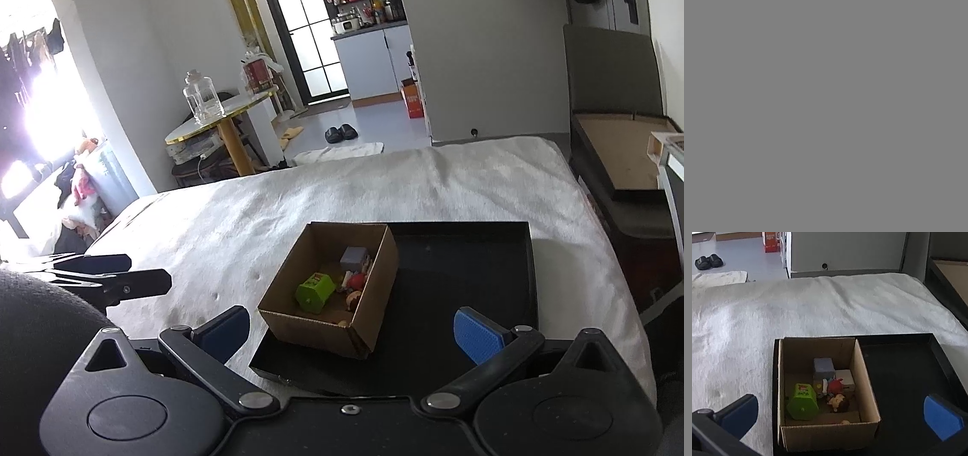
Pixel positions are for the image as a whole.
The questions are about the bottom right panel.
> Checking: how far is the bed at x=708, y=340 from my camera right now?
about 58.9 cm
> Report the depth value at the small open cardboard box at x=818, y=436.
about 35.1 cm
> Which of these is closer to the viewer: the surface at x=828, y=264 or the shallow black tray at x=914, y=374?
the shallow black tray at x=914, y=374
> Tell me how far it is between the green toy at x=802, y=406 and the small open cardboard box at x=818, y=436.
about 7.0 cm
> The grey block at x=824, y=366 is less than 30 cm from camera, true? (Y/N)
N
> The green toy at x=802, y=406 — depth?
about 40.8 cm
